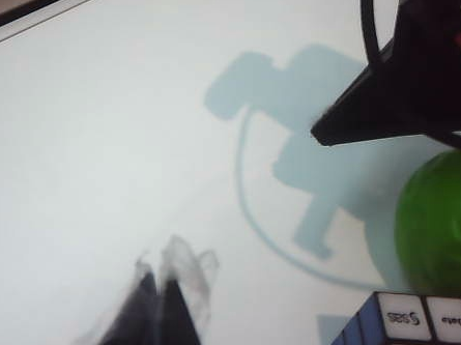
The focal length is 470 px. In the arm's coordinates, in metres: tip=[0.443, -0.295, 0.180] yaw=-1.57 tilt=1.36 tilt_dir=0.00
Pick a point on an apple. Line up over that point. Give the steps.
Apple: at (460, 218)
Where the gripper would land: below the image
Offset right in the image: about 0.124 m
Offset up in the image: about 0.078 m
Image right, in the arm's axes = (cos(yaw), sin(yaw)) = (cos(-1.57), sin(-1.57)) = (0.001, -1.000)
Image up, in the arm's axes = (-sin(yaw), cos(yaw)) = (1.000, 0.001)
Move = offset right * image right + offset up * image up = 0.124 * (0.001, -1.000) + 0.078 * (1.000, 0.001) = (0.078, -0.124) m
Goal = tip + move = (0.443, -0.295) + (0.078, -0.124) = (0.521, -0.419) m
Length of the move = sqrt(0.078^2 + (-0.124)^2) = 0.146 m
Lined up to begin with (within 0.02 m)? 0.146 >= 0.02, so no
